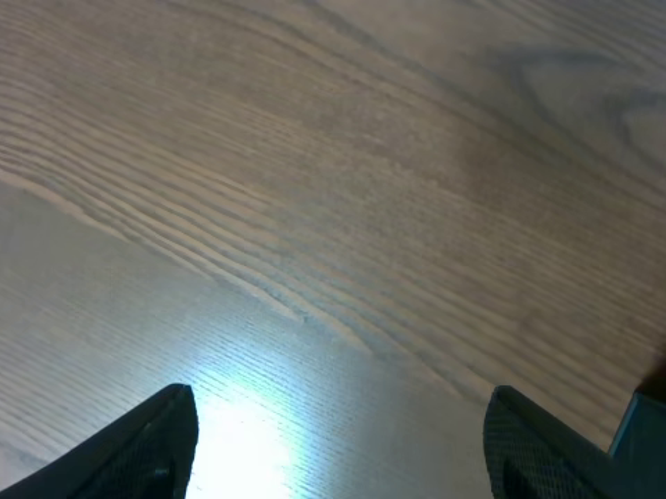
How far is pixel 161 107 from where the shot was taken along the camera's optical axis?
0.37 metres

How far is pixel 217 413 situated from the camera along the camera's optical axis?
1.164 feet

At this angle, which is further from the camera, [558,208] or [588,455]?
[558,208]

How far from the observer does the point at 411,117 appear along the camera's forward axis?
1.170 feet

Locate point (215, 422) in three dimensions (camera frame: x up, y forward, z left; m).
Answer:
(-0.136, 0.355, 0.092)

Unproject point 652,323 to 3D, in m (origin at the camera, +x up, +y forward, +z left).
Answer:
(-0.056, 0.334, -0.240)

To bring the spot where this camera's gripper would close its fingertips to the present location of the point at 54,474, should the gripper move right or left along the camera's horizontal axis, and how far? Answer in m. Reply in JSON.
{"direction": "left", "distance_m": 0.036}

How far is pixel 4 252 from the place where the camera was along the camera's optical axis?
375 millimetres

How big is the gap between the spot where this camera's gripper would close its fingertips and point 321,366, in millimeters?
262

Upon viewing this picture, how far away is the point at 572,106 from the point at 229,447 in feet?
1.24

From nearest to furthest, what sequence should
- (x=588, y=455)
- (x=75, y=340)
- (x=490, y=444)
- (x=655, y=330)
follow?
(x=588, y=455) → (x=490, y=444) → (x=655, y=330) → (x=75, y=340)

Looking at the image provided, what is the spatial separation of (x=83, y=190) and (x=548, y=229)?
37.5cm

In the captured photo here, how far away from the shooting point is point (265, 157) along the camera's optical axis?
0.36 meters

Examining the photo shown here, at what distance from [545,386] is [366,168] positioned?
0.707ft

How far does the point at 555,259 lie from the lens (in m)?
0.34

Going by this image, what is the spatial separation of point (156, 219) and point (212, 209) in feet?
0.16

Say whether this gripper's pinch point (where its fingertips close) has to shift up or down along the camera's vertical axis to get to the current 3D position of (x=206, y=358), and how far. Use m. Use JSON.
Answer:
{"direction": "down", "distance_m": 0.053}

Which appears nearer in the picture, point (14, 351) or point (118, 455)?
point (118, 455)

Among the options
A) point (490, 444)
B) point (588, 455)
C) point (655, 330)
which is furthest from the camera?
point (655, 330)

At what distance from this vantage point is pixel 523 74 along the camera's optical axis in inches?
13.86

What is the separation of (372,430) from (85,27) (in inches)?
16.11

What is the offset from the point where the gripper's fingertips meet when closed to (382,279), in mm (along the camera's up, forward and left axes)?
(11, 256, -39)

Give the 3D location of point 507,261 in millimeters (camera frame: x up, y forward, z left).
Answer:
(-9, 345, -134)

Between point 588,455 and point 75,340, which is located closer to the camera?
point 588,455

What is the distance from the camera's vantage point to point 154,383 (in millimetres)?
360

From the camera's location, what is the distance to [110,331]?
1.196 feet

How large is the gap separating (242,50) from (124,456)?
0.36 m
